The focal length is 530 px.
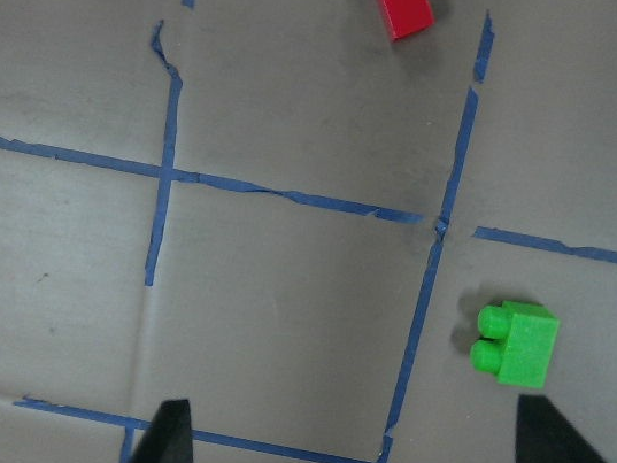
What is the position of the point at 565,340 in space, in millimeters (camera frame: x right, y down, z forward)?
(227, 96, 472)

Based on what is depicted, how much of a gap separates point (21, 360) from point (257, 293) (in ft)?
0.758

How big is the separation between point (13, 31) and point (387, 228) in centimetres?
34.7

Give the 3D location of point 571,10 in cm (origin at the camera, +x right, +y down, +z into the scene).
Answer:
(20.5, -17.2, 40.9)

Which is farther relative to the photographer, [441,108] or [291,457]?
[291,457]

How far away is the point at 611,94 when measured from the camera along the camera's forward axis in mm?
423

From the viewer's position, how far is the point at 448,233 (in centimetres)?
45.4

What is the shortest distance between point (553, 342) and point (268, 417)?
0.259 meters

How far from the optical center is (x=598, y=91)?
0.423m

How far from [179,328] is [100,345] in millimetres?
76

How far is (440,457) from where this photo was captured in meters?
0.503

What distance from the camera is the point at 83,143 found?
0.448 m

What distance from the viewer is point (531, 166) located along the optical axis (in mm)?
439

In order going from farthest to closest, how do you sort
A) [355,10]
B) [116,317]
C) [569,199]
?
1. [116,317]
2. [569,199]
3. [355,10]

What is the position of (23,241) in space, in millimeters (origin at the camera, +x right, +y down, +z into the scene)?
(-250, 9, 471)

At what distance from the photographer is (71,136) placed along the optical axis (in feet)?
1.467

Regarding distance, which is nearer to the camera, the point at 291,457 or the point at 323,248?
the point at 323,248

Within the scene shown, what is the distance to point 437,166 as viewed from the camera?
44.1 centimetres

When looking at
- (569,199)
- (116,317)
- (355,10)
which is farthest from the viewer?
(116,317)

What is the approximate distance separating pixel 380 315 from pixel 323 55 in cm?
22.6

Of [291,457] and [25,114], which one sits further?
[291,457]

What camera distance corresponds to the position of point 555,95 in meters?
0.425

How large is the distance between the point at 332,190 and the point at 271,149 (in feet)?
0.200
